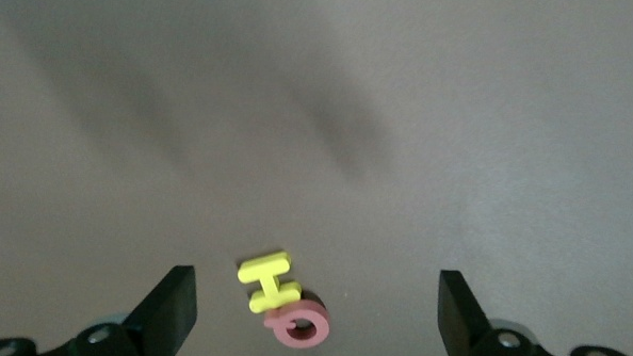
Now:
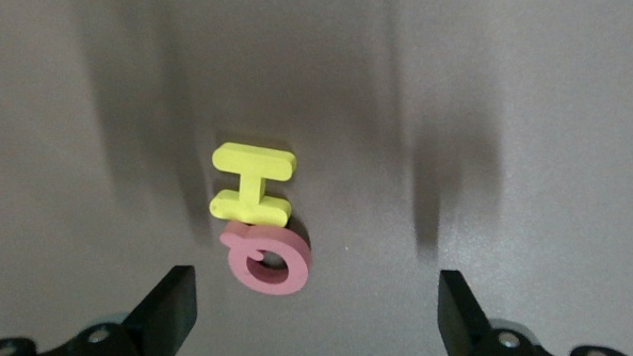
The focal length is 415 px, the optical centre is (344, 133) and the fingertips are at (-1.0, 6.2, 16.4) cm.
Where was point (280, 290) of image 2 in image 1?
[316, 340]
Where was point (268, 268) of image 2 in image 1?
[302, 330]
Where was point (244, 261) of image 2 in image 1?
[285, 332]
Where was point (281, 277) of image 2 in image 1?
[313, 332]
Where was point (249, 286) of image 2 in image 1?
[296, 347]
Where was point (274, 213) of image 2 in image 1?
[290, 294]
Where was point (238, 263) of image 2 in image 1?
[282, 335]
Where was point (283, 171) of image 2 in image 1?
[284, 265]
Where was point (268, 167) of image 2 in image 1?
[273, 268]
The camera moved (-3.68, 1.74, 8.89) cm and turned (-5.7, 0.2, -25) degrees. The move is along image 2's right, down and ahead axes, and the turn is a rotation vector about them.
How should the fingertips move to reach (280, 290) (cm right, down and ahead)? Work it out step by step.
Match in image 1: (316, 340)
Lens distortion: small
With the camera's turn undone = (316, 340) rotated by (5.7, -0.2, 25) degrees = (243, 262)
Disparity in x = 243 - 280 = -37 px
Pixels from centre = 243 - 344 = -101 px
Depth = (focal length · move right - pixels from centre · move ahead) / disparity = (415 · (-3.68) - (-101) · 8.89) / (-37) = (-1527.2 - (-897.89)) / (-37) = -629.31 / (-37) = 17.0 cm
Right of the camera = (x - centre x) · depth / focal length = (280 - 344) · 17.0 / 415 = -2.6 cm
Down from the camera = (y - centre y) · depth / focal length = (290 - 133) · 17.0 / 415 = 6.4 cm
From the fingertips = (right, down, depth) - fingertips = (-2.6, 6.4, 17.0) - (-1.0, 6.2, 16.4) = (-1.6, 0.2, 0.6) cm
Would the fingertips close on that exact spot? maybe
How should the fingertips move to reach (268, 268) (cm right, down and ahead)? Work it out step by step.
Match in image 1: (302, 330)
Lens distortion: small
With the camera's turn undone = (302, 330) rotated by (5.7, -0.2, 25) degrees = (234, 248)
Disparity in x = 234 - 268 = -34 px
Pixels from centre = 234 - 344 = -110 px
Depth = (focal length · move right - pixels from centre · move ahead) / disparity = (415 · (-3.68) - (-110) · 8.89) / (-34) = (-1527.2 - (-977.9)) / (-34) = -549.3 / (-34) = 16.2 cm
Right of the camera = (x - centre x) · depth / focal length = (268 - 344) · 16.2 / 415 = -3.0 cm
Down from the camera = (y - centre y) · depth / focal length = (268 - 133) · 16.2 / 415 = 5.3 cm
From the fingertips = (right, down, depth) - fingertips = (-3.0, 5.3, 16.2) - (-1.0, 6.2, 16.4) = (-2.0, -0.9, -0.2) cm
Would the fingertips close on that exact spot? yes
